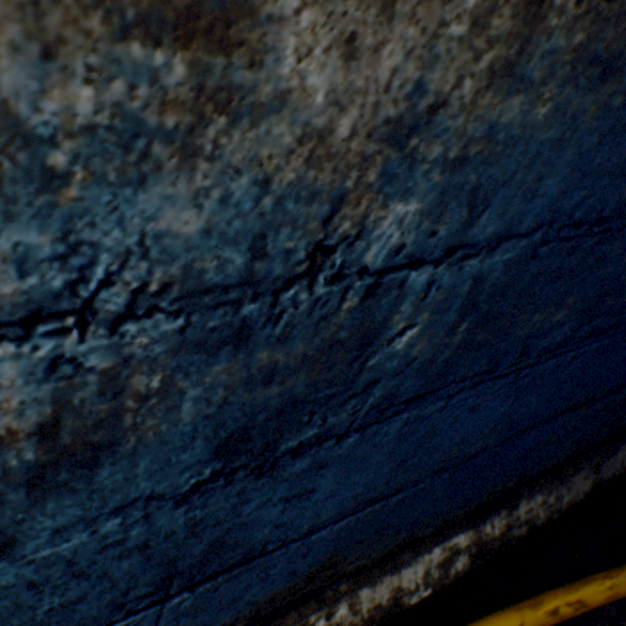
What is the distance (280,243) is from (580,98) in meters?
0.36

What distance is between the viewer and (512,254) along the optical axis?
76 centimetres

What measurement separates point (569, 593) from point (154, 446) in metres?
1.68

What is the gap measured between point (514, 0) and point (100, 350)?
0.44m

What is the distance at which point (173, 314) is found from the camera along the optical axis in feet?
1.58

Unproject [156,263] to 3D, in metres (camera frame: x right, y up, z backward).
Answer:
(-0.12, 0.04, -0.43)

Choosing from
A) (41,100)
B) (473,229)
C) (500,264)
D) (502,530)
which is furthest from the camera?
(502,530)

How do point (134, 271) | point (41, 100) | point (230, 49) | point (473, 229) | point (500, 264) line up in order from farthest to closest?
point (500, 264), point (473, 229), point (134, 271), point (230, 49), point (41, 100)

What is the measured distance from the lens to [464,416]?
1120 mm

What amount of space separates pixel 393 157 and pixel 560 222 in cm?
37

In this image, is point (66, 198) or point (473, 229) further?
point (473, 229)

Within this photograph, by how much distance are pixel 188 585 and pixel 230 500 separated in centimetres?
24

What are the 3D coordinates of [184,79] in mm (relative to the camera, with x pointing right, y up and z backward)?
(-81, 146, -338)

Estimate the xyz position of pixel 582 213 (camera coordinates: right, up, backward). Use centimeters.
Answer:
(35, 14, -79)

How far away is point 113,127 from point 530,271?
2.15 ft

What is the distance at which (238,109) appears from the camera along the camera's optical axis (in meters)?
0.38

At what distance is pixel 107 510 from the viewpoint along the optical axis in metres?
0.65

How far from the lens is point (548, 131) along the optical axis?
0.61 m

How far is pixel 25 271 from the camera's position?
0.37m

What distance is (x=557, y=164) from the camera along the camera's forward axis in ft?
2.19

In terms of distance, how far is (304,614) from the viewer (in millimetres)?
1436

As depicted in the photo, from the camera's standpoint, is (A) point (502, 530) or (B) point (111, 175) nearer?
(B) point (111, 175)

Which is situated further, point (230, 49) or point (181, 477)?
point (181, 477)
